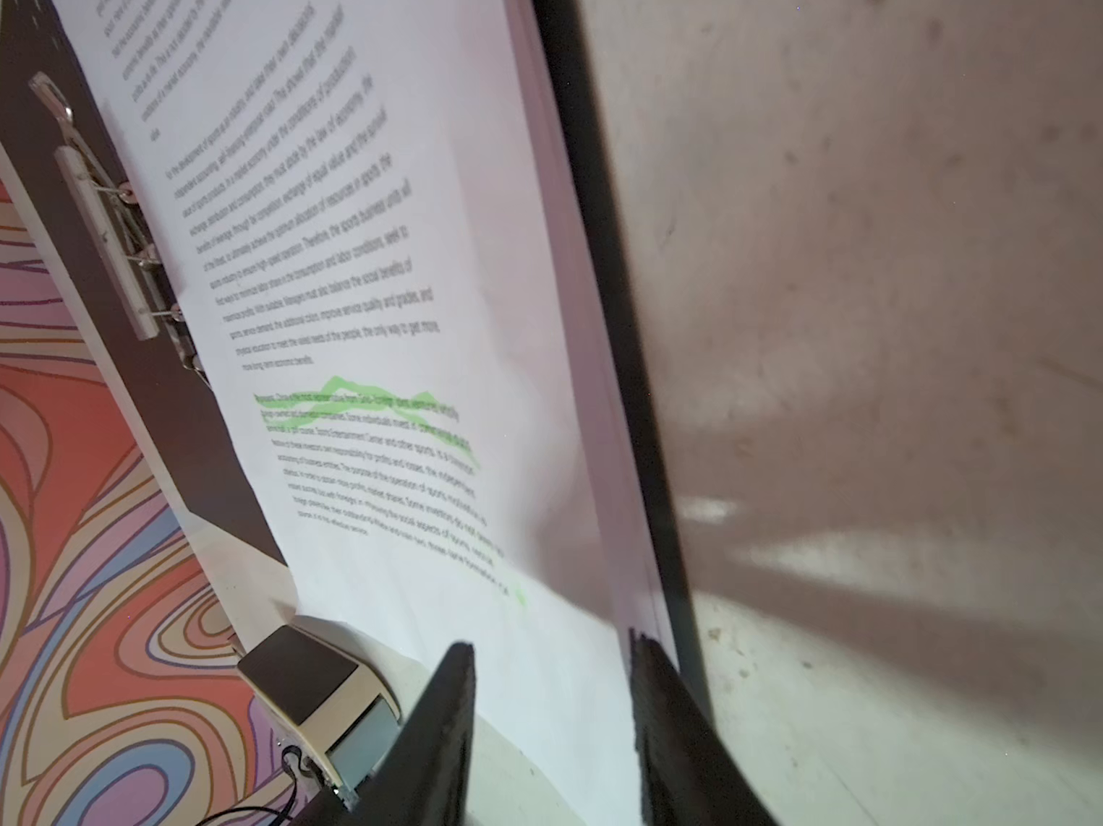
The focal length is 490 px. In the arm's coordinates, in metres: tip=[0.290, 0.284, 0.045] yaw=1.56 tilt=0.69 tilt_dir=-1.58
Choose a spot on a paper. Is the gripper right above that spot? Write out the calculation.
Paper: pixel (305, 89)
Going straight down, the gripper lands at: (591, 608)
Error right in the image ≈ -0.073 m
Error up in the image ≈ 0.094 m
Image right, in the arm's axes = (cos(yaw), sin(yaw)) = (cos(1.56), sin(1.56)) = (0.011, 1.000)
Image up, in the arm's axes = (-sin(yaw), cos(yaw)) = (-1.000, 0.011)
Move = error right * image right + error up * image up = -0.073 * (0.011, 1.000) + 0.094 * (-1.000, 0.011) = (-0.095, -0.072) m
New position = tip + move = (0.290, 0.284) + (-0.095, -0.072) = (0.195, 0.212) m
Length of the move = sqrt((-0.095)^2 + (-0.072)^2) = 0.119 m
Lined up (within 0.02 m)? 0.119 >= 0.02, so no
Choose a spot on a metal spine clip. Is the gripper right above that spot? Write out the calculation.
Metal spine clip: pixel (107, 204)
Going straight down, the gripper lands at: (591, 608)
Error right in the image ≈ -0.217 m
Error up in the image ≈ 0.063 m
Image right, in the arm's axes = (cos(yaw), sin(yaw)) = (cos(1.56), sin(1.56)) = (0.011, 1.000)
Image up, in the arm's axes = (-sin(yaw), cos(yaw)) = (-1.000, 0.011)
Move = error right * image right + error up * image up = -0.217 * (0.011, 1.000) + 0.063 * (-1.000, 0.011) = (-0.065, -0.216) m
New position = tip + move = (0.290, 0.284) + (-0.065, -0.216) = (0.225, 0.068) m
Length of the move = sqrt((-0.065)^2 + (-0.216)^2) = 0.226 m
Lined up (within 0.02 m)? 0.226 >= 0.02, so no
